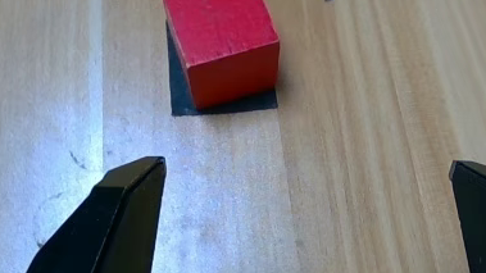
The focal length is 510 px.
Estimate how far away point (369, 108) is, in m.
0.23
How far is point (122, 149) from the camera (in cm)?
22.5
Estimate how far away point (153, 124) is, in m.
0.23
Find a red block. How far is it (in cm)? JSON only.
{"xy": [226, 40], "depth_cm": 20.8}
